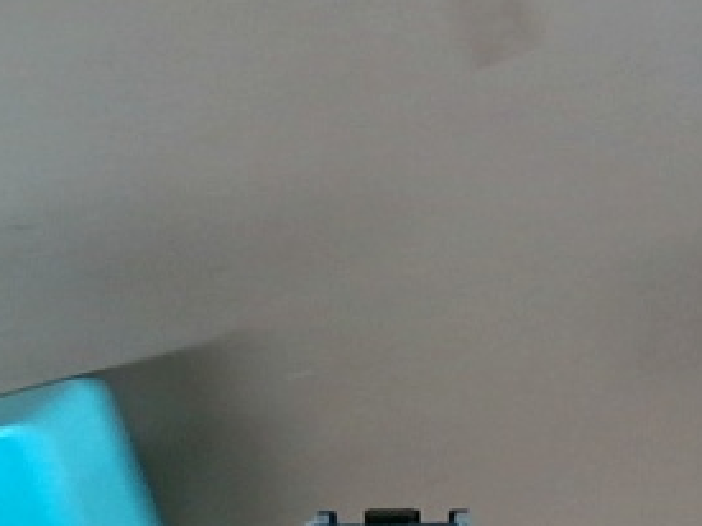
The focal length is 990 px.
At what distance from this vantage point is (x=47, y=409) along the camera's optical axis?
0.324 metres

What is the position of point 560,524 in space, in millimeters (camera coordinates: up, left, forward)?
(-99, -79, 365)

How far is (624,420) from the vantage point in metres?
0.354

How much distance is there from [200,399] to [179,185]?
0.256ft

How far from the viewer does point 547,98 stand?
0.332 metres

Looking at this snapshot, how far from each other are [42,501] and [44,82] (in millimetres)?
153

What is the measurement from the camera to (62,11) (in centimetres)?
33.7

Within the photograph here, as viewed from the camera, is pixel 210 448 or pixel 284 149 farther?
pixel 210 448

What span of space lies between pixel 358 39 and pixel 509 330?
4.45 inches

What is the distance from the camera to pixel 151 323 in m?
0.358

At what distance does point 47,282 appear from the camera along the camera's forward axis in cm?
35.8

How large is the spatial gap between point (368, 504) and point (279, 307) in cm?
8.2

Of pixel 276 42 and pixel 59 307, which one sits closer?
pixel 276 42

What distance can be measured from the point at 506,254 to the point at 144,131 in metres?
0.131

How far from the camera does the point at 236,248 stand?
1.150ft

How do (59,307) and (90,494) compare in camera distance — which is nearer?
(90,494)

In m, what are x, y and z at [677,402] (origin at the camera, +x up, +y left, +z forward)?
(-0.051, -0.120, 0.351)

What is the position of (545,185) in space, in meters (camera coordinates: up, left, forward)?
(0.027, -0.067, 0.338)

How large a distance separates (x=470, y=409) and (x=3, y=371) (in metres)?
0.169

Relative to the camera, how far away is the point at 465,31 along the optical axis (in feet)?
1.080

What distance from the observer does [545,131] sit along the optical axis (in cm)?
33.4
